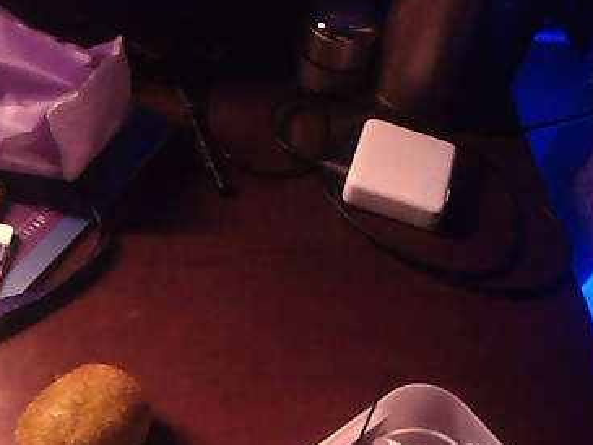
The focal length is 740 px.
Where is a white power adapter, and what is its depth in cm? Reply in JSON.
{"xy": [400, 169], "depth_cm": 58.1}
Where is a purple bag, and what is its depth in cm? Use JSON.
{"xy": [7, 96], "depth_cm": 47.4}
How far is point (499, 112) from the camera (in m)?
0.682
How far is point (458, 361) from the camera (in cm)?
52.7
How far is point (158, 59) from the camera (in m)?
0.620
